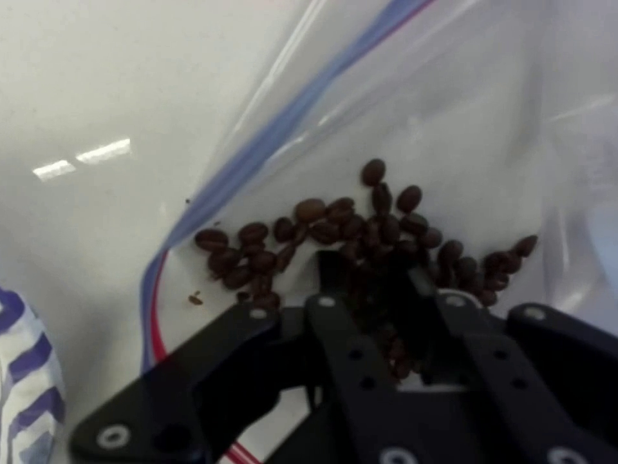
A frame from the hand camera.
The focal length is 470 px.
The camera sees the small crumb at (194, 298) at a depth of 163 millimeters.
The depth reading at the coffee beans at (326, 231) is 164 millimeters.
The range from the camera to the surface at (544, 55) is 165 millimeters.
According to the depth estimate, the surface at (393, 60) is 152 millimeters from the camera.
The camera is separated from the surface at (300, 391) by 188 millimeters.
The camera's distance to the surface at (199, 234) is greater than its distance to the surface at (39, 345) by 37 millimeters.
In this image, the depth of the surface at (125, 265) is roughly 152 millimeters.
